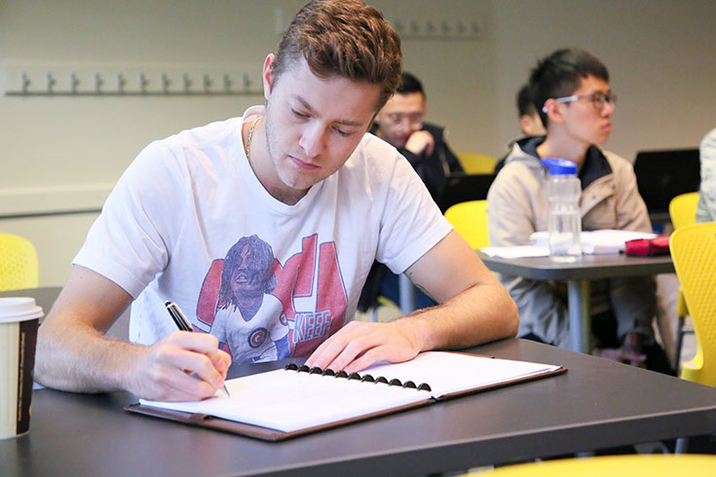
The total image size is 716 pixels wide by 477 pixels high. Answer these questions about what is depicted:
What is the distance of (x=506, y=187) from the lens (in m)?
2.96

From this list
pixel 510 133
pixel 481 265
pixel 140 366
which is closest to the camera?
pixel 140 366

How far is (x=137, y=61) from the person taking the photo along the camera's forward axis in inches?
190

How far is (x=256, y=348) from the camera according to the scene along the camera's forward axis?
5.16ft

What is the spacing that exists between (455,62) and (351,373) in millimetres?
4914

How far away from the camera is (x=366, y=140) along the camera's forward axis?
178 cm

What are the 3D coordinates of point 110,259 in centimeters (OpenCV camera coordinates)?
(-40, 3, 142)

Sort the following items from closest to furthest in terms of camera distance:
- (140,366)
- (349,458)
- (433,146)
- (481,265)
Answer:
(349,458), (140,366), (481,265), (433,146)

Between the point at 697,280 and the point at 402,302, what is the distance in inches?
48.9

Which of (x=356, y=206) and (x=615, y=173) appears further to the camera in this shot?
(x=615, y=173)

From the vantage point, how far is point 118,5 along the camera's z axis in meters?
4.77

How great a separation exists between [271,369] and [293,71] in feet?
1.65

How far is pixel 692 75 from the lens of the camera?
6629 millimetres

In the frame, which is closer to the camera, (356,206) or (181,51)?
(356,206)

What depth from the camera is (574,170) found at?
2.72 metres

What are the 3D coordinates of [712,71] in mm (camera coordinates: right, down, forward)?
(2692, -1268, 6695)

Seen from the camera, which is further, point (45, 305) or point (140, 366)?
point (45, 305)

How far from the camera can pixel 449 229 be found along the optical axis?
1.71 metres

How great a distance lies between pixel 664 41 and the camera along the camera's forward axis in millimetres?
6516

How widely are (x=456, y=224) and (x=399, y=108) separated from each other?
1.48 metres

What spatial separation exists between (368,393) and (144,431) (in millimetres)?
271

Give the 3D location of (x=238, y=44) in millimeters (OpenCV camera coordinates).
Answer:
(-696, -1129, 5125)

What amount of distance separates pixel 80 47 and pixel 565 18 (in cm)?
331
